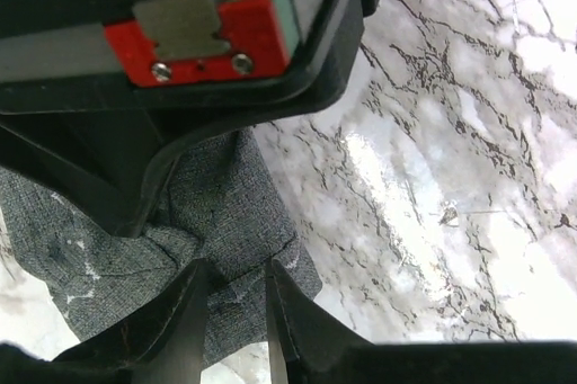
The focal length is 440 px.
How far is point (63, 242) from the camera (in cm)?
15.7
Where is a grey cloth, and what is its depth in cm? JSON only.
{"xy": [221, 214], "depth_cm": 14.9}
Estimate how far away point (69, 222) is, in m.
0.159
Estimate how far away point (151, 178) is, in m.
0.106
